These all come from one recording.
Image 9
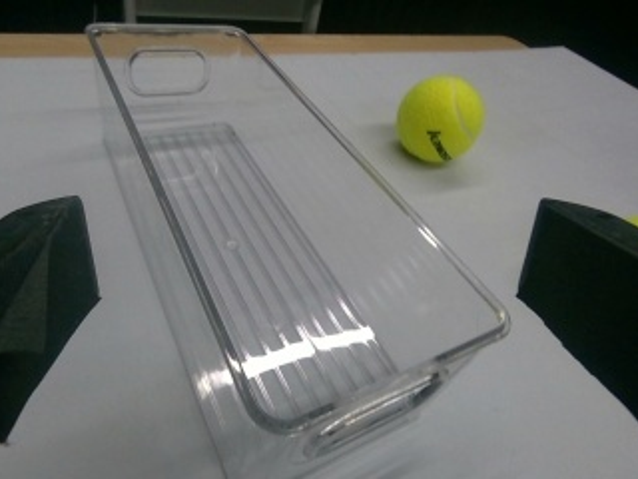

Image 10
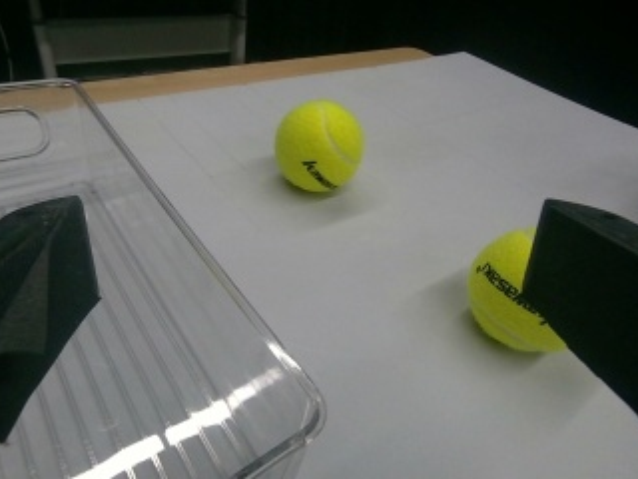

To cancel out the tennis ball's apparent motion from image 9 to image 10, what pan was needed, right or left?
Left
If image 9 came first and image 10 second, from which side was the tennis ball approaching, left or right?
Right
